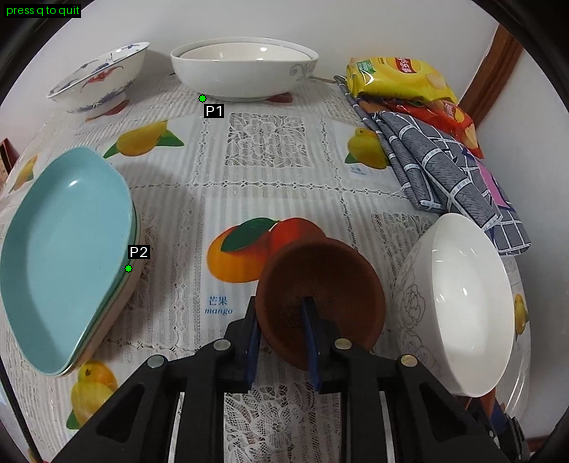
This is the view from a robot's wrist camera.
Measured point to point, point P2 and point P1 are 247 millimetres apart.
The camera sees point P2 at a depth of 90 millimetres.
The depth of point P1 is 225 millimetres.
